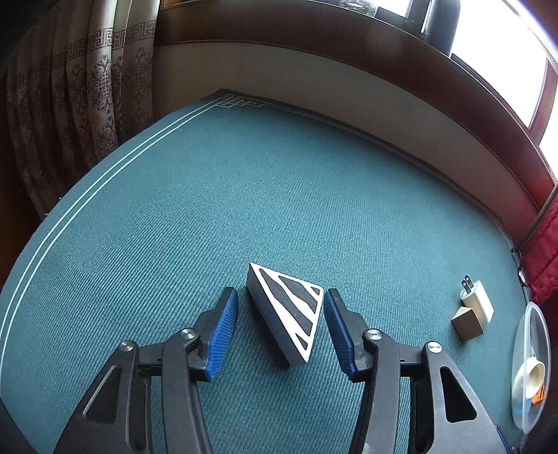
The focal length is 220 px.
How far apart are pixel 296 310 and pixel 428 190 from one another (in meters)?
0.309

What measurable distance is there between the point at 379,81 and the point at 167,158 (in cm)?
35.9

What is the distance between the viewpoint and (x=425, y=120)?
0.955 ft

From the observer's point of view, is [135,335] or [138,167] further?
[138,167]

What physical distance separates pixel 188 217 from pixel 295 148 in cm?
16.2

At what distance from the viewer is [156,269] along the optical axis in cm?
12.5

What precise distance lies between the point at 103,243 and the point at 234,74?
39.0 centimetres

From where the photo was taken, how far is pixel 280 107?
1.108 ft

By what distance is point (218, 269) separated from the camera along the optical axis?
0.447 feet

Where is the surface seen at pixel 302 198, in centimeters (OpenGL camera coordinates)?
(2.2, 3.4, -19.4)

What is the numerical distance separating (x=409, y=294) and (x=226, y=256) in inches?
5.93

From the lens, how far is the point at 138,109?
0.363 m

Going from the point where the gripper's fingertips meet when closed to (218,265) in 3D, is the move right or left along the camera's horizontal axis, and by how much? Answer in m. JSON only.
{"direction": "left", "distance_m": 0.040}

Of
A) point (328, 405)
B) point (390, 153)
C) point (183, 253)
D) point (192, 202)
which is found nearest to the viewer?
point (328, 405)

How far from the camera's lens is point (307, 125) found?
30.6 centimetres

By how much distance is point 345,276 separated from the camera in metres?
0.152

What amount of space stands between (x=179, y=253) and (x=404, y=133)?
0.422 meters

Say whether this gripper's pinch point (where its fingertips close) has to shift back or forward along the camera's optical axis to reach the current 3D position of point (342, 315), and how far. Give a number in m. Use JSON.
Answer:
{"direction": "back", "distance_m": 0.039}

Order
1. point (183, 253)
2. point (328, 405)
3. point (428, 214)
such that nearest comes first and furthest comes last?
1. point (328, 405)
2. point (183, 253)
3. point (428, 214)

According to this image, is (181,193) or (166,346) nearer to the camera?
(166,346)

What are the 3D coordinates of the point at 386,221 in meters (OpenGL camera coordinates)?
(0.110, 0.015, -0.201)

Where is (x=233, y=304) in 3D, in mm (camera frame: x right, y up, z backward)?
(-24, -37, -111)

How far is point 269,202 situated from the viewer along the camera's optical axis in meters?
0.183

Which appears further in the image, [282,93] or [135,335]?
[282,93]

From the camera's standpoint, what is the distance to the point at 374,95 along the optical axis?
297 mm

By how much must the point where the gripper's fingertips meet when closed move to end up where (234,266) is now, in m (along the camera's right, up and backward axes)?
(-0.029, 0.015, -0.009)

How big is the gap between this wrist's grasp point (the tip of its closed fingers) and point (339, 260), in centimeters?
5.8
